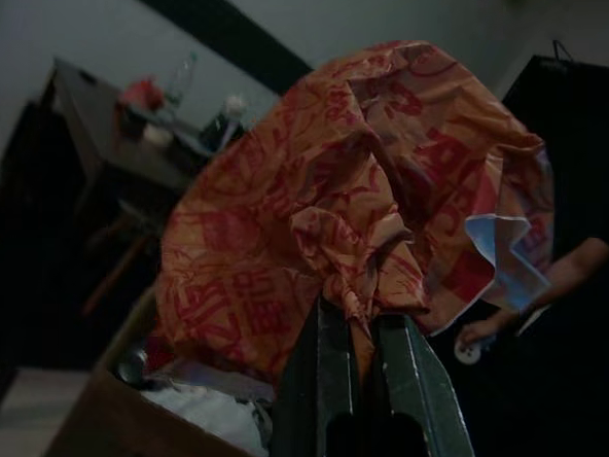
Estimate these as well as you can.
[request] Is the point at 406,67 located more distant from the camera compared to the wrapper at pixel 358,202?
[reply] Yes.
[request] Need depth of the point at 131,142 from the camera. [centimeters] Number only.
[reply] 96.3
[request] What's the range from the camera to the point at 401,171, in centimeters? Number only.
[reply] 13.4
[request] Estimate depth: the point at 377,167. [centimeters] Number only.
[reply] 11.1
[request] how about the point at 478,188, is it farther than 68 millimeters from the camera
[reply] Yes.
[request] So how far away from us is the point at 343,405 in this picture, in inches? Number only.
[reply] 2.7
